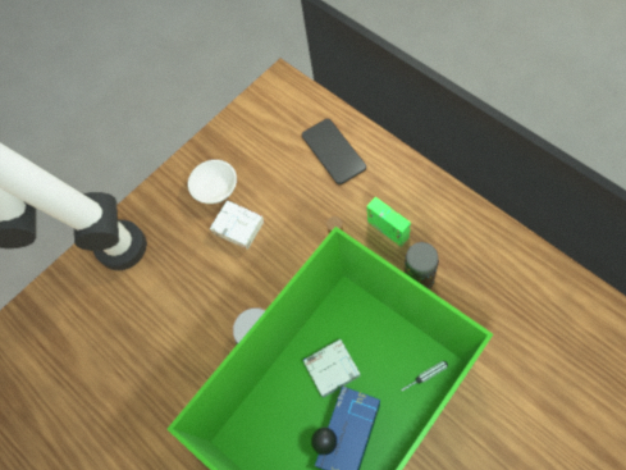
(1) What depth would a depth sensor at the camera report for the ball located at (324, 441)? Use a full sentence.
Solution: The ball located at (324, 441) appears at a camera distance of 96.4 cm.
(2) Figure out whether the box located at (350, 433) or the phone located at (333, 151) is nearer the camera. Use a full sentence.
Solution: Of the phone located at (333, 151) and the box located at (350, 433), nearest the camera position is the box.
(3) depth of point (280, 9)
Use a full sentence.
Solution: In camera coordinates, point (280, 9) has a depth of 261.6 cm.
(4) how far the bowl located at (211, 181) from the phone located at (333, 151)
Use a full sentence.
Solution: The segment joining the bowl located at (211, 181) and the phone located at (333, 151) has a length of 27.0 cm.
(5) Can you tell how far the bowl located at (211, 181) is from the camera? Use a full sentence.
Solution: The distance from the camera to the bowl located at (211, 181) is 131.0 cm.
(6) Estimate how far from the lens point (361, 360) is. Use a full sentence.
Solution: In this image, the depth of point (361, 360) is roughly 112.4 cm.
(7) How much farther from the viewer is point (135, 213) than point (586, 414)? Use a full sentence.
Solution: Subtracting the depth of point (586, 414) from that of point (135, 213) gives 25.4 cm.
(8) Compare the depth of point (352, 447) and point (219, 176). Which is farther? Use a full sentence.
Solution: Checking point (352, 447) against point (219, 176), the farther from the camera turns out to be point (219, 176).
